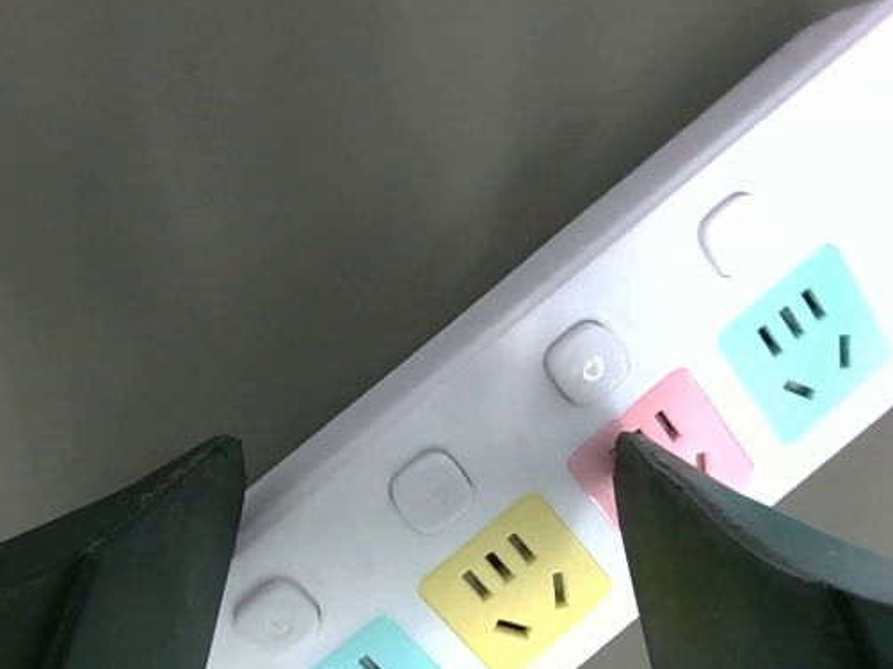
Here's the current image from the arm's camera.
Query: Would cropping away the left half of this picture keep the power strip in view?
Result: yes
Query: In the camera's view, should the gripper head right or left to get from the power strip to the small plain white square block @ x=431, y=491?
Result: left
